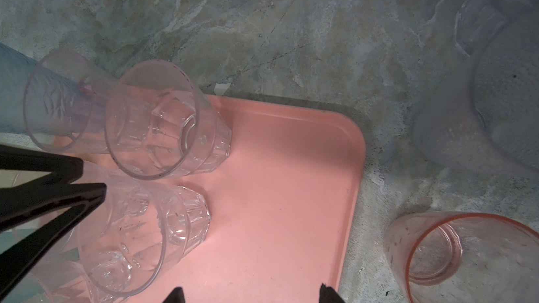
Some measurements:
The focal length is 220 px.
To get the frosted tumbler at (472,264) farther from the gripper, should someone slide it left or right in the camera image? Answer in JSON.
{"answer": "right"}

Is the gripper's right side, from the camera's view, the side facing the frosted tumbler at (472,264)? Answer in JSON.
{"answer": "yes"}

